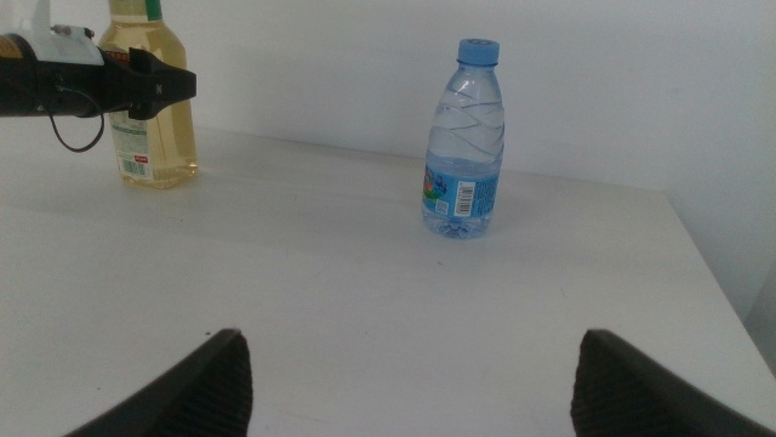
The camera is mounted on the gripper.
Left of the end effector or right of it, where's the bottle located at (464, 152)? right
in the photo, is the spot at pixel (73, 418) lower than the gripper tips yes
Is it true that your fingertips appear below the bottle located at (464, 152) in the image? yes
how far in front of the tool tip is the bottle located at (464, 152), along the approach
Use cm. 34.6 centimetres
